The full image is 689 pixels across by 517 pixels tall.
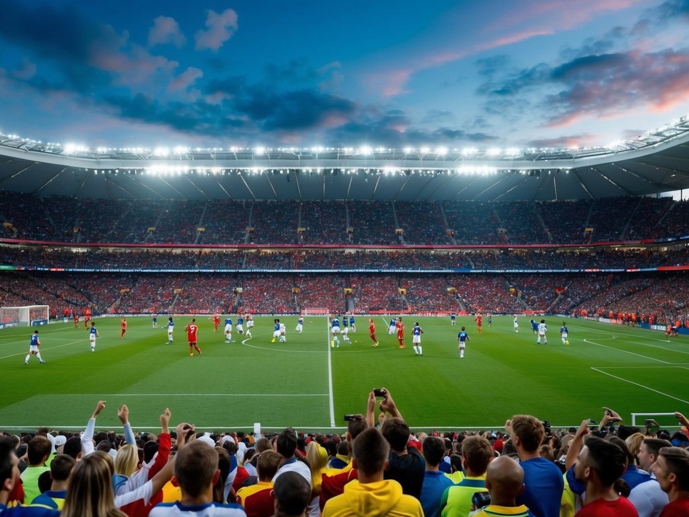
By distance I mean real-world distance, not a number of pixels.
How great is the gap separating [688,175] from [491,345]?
140 feet

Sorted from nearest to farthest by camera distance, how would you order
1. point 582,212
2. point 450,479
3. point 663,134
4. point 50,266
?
point 450,479
point 663,134
point 50,266
point 582,212

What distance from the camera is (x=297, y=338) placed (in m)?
33.5

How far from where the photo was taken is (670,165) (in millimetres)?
53083

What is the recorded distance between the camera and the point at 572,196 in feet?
238

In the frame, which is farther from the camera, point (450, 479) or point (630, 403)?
point (630, 403)

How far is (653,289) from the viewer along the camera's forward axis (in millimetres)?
55308

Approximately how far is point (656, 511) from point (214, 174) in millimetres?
58963

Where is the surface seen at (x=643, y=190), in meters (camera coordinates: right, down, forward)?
(40.90, -9.41, 66.42)

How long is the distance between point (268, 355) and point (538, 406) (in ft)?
48.9

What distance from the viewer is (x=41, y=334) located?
34790 millimetres

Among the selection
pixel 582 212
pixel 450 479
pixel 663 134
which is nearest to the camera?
pixel 450 479

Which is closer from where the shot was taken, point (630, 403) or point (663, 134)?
point (630, 403)

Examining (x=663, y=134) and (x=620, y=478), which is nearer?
(x=620, y=478)

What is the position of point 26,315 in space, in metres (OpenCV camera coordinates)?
(-32.10, 5.74, 43.53)

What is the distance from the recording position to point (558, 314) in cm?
6073

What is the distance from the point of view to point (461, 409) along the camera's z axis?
1580 cm

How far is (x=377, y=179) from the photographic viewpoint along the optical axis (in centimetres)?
6225

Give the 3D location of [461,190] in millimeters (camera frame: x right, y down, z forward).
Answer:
(17197, -10139, 69346)

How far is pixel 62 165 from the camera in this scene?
5023 cm

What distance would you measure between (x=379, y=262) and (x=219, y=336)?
35062mm

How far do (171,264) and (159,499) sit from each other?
204ft

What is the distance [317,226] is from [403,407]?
5483 cm
